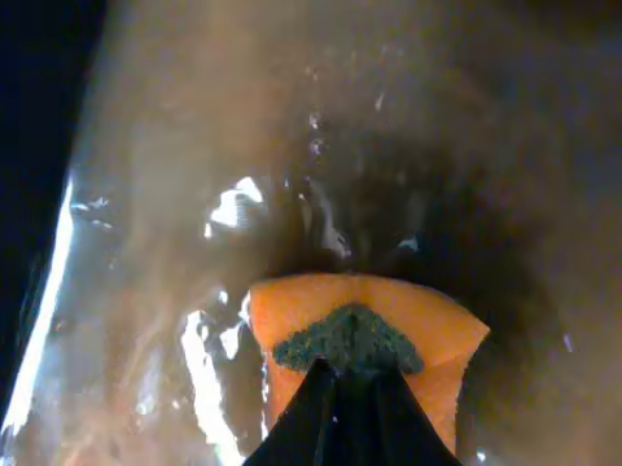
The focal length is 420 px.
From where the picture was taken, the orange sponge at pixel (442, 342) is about 3 inches away.
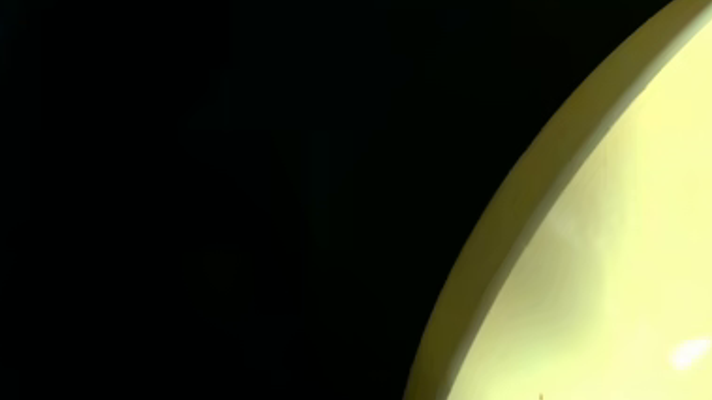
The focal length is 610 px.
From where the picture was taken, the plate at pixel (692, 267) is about 4 inches away.
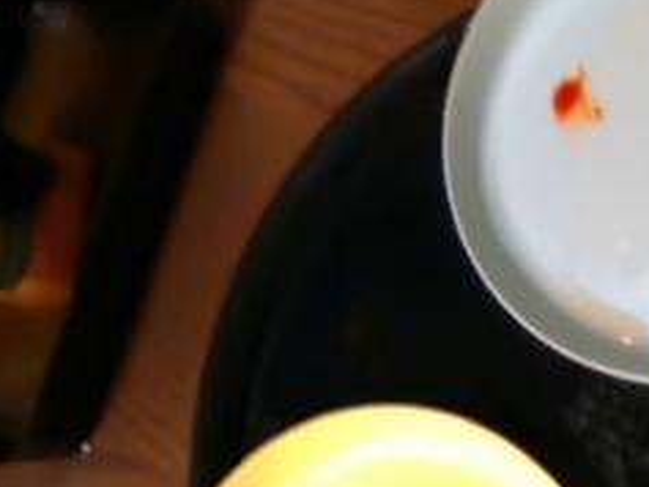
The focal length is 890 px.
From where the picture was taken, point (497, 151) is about 14 inches away.
